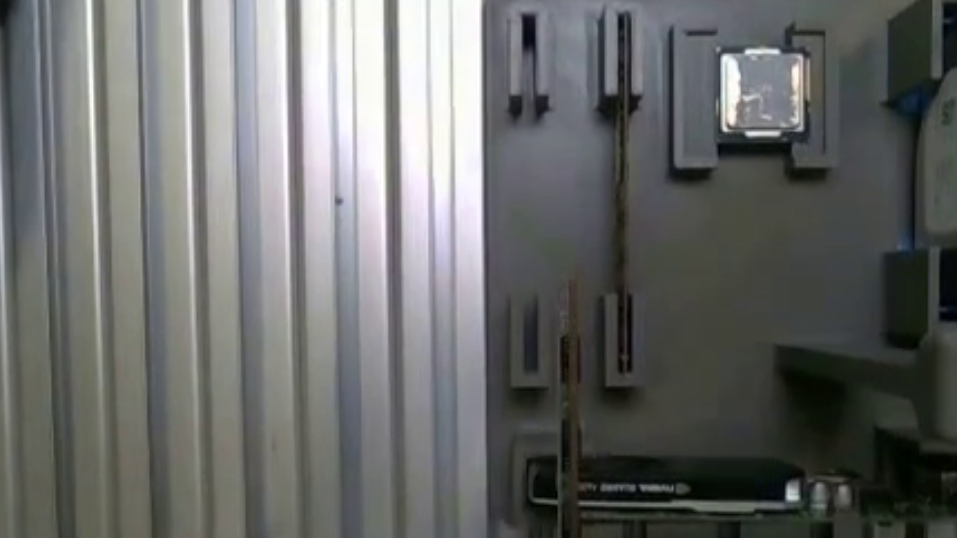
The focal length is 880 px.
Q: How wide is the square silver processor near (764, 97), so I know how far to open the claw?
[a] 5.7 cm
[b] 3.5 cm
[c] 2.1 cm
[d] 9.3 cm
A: b
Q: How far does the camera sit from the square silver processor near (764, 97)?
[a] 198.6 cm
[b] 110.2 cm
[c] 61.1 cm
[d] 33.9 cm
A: d
